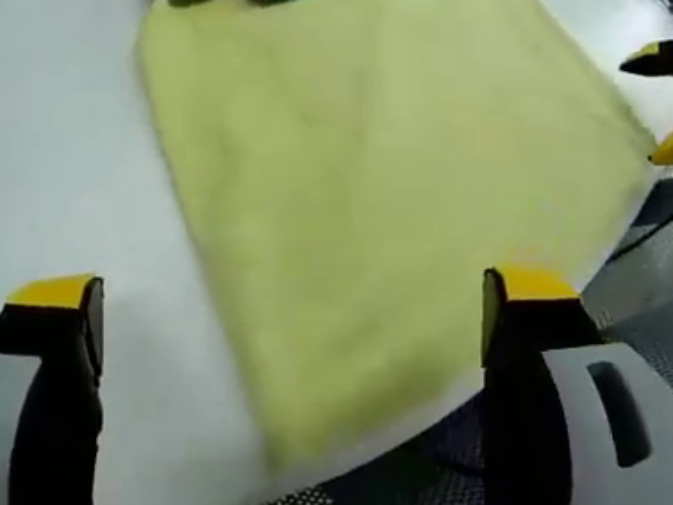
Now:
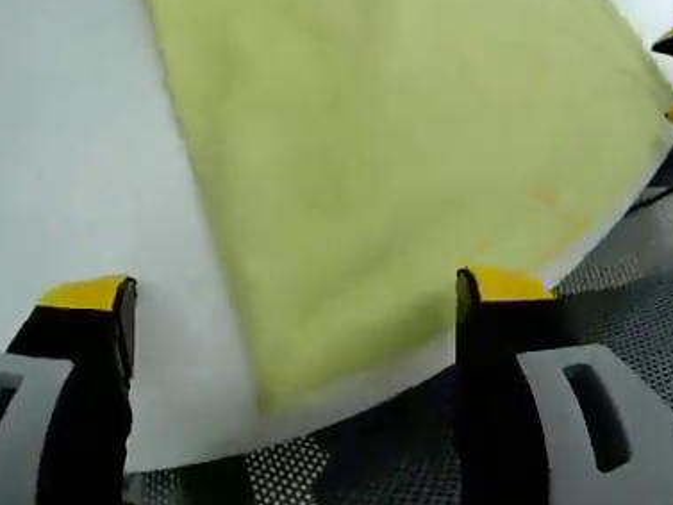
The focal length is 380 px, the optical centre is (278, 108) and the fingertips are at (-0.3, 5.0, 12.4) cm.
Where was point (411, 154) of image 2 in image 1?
[400, 227]
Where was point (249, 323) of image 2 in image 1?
[253, 374]
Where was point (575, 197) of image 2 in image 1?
[555, 248]
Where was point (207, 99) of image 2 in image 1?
[204, 178]
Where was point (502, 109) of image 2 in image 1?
[484, 177]
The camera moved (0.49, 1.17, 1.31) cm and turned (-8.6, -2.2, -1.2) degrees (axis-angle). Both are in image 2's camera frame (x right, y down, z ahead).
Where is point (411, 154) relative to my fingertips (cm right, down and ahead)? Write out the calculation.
Same point in image 1: (400, 227)
Lens distortion: too large to triangulate
Depth ≈ 15.1 cm
Right of the camera ≈ 5.6 cm
Down from the camera ≈ 1.9 cm
Offset = (right, down, depth) − fingertips = (5.6, 1.9, 15.1) − (-0.3, 5.0, 12.4) = (5.9, -3.1, 2.7) cm
Between the fingers? no
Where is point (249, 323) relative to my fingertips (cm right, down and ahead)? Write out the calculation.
Same point in image 1: (253, 374)
Lens distortion: too large to triangulate
Depth ≈ 11.7 cm
Right of the camera ≈ -1.0 cm
Down from the camera ≈ 7.5 cm
Offset = (right, down, depth) − fingertips = (-1.0, 7.5, 11.7) − (-0.3, 5.0, 12.4) = (-0.7, 2.5, -0.7) cm
Between the fingers? no
